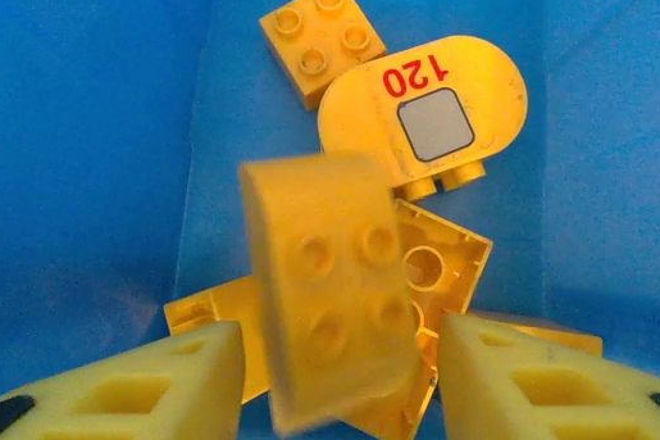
**Question:** In the left-right direction, how far is the orange-yellow brick near [322, 36] from the fingers, in inches?
**Answer:** left: 0.2 inches

**Question:** Determine if the end effector, advanced 9 inches along its pointing direction, would still be short of the orange-yellow brick near [322, 36].
**Answer:** no

**Question:** Gripper vs the orange-yellow brick near [322, 36] in the camera picture: move up or move down to point straight at it?
**Answer:** up

